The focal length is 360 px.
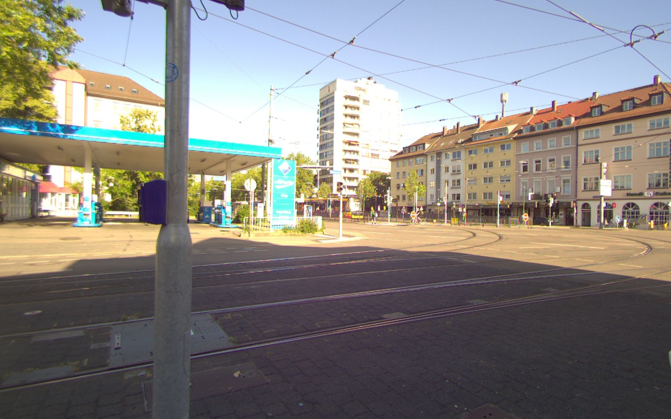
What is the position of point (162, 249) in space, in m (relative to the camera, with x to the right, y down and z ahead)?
(-5.95, 1.32, 12.52)

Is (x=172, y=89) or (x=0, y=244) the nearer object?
(x=172, y=89)

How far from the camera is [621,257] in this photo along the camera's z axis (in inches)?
436

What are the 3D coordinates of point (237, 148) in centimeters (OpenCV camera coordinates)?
(-612, -366, 2274)

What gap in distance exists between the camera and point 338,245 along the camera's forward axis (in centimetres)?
1363

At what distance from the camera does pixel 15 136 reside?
1900 centimetres

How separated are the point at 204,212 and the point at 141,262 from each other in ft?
77.8

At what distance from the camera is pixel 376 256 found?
10342 mm

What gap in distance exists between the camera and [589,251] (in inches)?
498

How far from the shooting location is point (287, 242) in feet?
50.1

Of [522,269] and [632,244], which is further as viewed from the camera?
[632,244]

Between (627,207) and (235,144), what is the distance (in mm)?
52990

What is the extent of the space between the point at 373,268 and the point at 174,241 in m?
9.69

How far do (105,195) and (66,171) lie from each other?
709 cm

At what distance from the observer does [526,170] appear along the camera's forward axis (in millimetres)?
61482

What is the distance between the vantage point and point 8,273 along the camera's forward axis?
7.10 meters

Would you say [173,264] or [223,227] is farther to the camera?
[223,227]

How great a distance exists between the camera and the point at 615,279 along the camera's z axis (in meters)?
7.60

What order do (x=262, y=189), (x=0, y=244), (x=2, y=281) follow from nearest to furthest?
(x=2, y=281) < (x=0, y=244) < (x=262, y=189)

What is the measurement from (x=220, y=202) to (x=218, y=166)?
5968 mm

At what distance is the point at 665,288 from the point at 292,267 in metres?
7.13

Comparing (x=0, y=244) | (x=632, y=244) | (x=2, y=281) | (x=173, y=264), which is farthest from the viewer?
(x=632, y=244)

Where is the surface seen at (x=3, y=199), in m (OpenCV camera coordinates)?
(-24.33, -0.72, 26.55)
